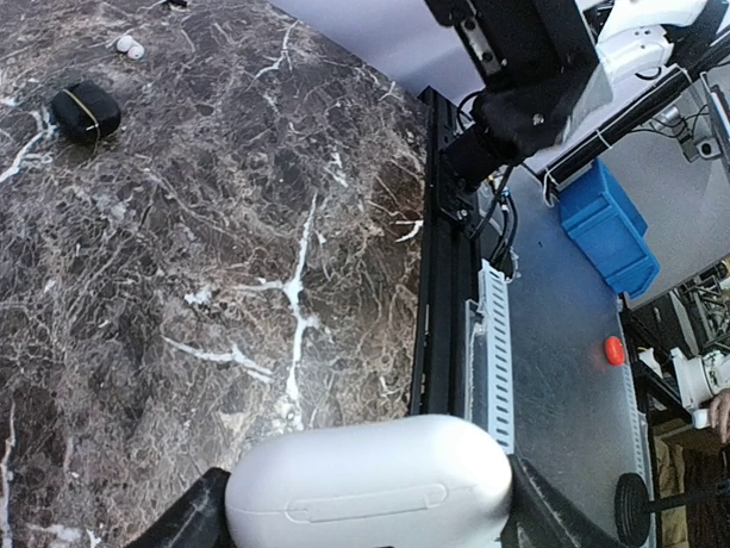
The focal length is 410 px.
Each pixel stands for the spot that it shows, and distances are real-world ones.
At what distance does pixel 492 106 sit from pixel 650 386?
0.702m

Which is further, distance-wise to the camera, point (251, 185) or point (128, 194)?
point (251, 185)

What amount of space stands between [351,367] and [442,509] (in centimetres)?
21.3

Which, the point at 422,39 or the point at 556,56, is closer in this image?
the point at 556,56

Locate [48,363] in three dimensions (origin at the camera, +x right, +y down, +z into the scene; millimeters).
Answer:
(-166, 47, 166)

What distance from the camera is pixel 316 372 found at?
265mm

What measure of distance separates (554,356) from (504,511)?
1.403 ft

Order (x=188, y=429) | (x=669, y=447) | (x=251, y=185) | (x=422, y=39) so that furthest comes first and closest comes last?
(x=669, y=447) → (x=422, y=39) → (x=251, y=185) → (x=188, y=429)

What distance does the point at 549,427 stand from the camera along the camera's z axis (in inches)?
15.11

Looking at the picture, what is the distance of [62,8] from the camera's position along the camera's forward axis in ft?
0.863

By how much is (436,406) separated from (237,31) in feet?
1.460

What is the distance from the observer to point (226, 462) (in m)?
0.202

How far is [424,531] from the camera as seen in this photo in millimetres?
72

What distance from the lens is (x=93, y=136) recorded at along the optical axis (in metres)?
0.228

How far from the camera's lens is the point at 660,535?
1.477 feet

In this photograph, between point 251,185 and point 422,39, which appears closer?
point 251,185

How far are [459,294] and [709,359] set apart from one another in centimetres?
83.2

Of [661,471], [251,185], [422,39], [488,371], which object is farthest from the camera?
[661,471]

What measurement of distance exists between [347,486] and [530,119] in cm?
15.7

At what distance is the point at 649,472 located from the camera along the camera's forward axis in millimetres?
499

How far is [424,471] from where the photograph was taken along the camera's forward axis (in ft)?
0.246

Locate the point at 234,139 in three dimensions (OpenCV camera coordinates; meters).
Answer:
(-0.110, -0.112, 0.319)

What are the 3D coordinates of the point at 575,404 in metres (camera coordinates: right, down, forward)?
(0.256, 0.158, 0.435)
